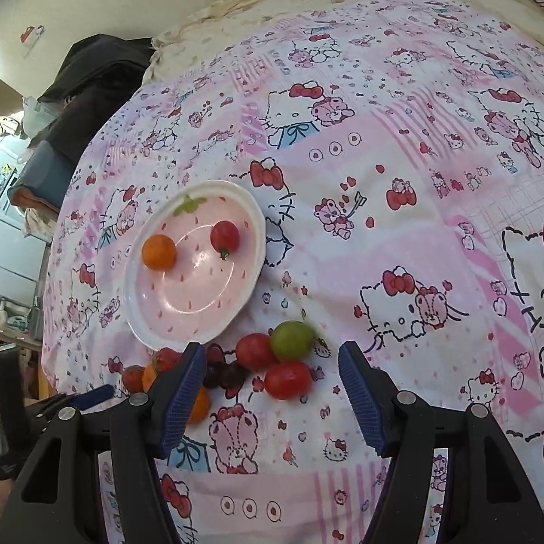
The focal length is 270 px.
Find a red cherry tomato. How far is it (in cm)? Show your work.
Location: (288, 380)
Edge pixels: (264, 386), (311, 374)
Span in pixels = √((311 - 264)² + (386 - 374)²) = 49 px
Physical span ≈ 3.5 cm
Depth = focal length × physical span / span in pixels = 270 × 3.5 / 49 = 19.3 cm
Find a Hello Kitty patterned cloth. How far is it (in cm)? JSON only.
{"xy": [436, 178], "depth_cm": 18.3}
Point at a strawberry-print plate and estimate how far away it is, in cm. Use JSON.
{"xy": [188, 302], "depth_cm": 27.9}
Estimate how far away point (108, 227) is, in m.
0.36
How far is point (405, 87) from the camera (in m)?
0.22
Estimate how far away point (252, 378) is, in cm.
21.2
